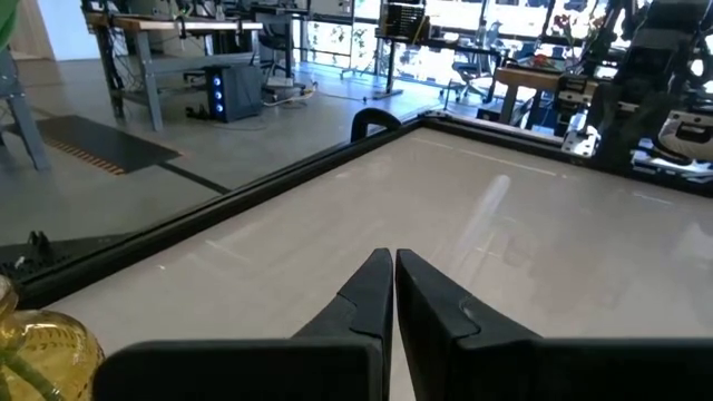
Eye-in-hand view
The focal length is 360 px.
The range from the camera to the spot at pixel 119,175 is eight feet.
Taking depth into account, the yellow vase at pixel 32,358 and the spot at pixel 109,209 are seven feet apart.
The 3D distance between the spot at pixel 56,336 and the spot at pixel 349,109 comes to thirteen feet.
The spot at pixel 349,109 is at a depth of thirteen feet.
The spot at pixel 276,164 has a depth from the camera of nine feet.
Between the spot at pixel 109,209 and the spot at pixel 56,336, the one that lies farther from the camera is the spot at pixel 109,209.
